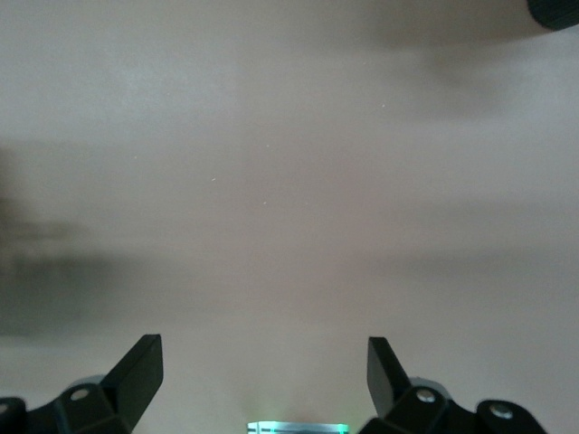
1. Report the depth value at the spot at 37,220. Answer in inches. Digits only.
23.5
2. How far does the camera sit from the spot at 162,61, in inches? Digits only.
20.4
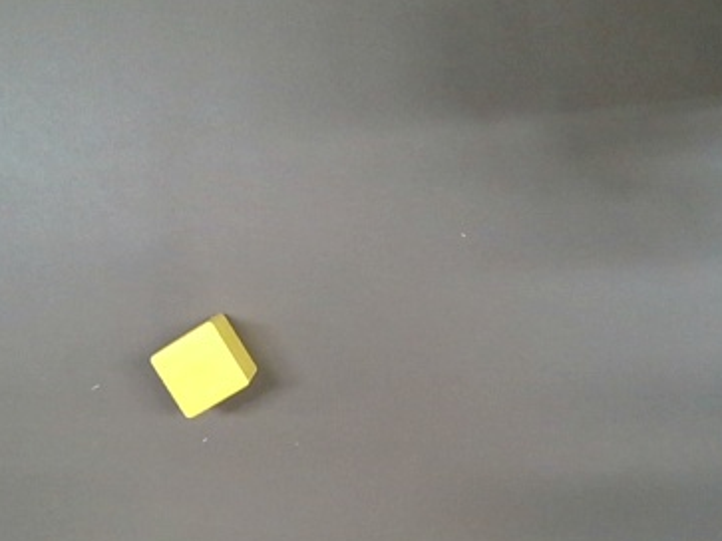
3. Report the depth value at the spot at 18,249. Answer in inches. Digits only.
21.1
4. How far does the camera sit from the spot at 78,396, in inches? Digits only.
21.3
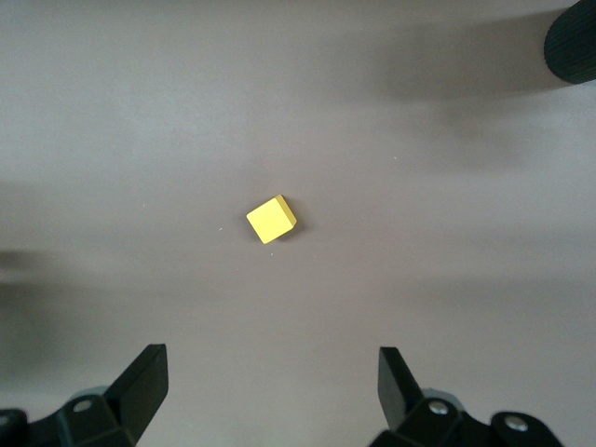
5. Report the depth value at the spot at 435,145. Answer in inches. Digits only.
19.6
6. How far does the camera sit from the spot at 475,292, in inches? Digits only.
20.8
